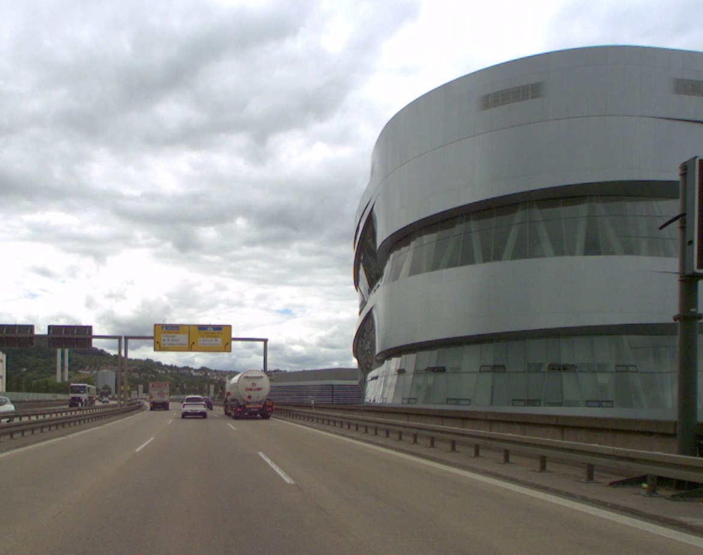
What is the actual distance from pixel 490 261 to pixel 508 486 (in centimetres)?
5932

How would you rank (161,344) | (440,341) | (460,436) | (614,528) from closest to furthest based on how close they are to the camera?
(614,528), (460,436), (161,344), (440,341)

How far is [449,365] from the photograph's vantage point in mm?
69685

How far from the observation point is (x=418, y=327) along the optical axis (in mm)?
71501

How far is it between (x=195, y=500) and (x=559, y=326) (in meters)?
61.5

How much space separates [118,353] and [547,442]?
51.9m

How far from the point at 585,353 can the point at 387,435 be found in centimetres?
5067

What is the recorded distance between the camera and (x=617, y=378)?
65785 mm

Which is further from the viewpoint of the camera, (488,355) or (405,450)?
(488,355)

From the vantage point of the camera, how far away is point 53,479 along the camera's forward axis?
9.57 m

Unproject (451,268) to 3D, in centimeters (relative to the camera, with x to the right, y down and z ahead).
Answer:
(999, -53, 6999)

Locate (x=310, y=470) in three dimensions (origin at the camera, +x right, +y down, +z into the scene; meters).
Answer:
(-0.83, 3.85, 11.59)

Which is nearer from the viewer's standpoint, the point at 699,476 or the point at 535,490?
the point at 699,476

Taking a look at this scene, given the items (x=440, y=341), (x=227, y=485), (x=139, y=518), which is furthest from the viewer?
(x=440, y=341)

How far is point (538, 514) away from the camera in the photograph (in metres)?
7.77

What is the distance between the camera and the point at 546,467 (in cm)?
1205

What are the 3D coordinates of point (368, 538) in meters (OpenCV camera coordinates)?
(0.20, 2.76, 6.15)

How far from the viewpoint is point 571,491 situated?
9329 mm

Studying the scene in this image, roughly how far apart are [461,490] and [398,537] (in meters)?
3.70

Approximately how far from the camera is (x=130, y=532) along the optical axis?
585 centimetres

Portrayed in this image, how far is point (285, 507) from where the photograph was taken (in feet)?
25.0

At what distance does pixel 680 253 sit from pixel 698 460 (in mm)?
3146

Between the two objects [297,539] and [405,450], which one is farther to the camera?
[405,450]
